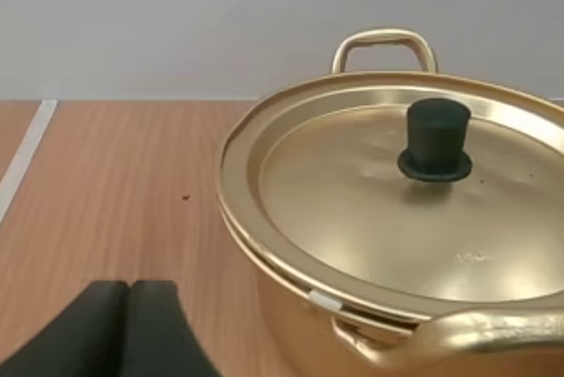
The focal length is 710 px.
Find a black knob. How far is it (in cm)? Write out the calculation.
Position in the image: (435, 141)
Opposite edges: (433, 99), (433, 181)
Size in the image = 181 - 99 = 82 px
Real size ~ 3.1 cm
Depth = focal length * real size / size in the image = 710 * 3.1 / 82 = 26.8 cm
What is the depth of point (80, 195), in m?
0.400
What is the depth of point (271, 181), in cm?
28.5
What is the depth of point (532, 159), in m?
0.284
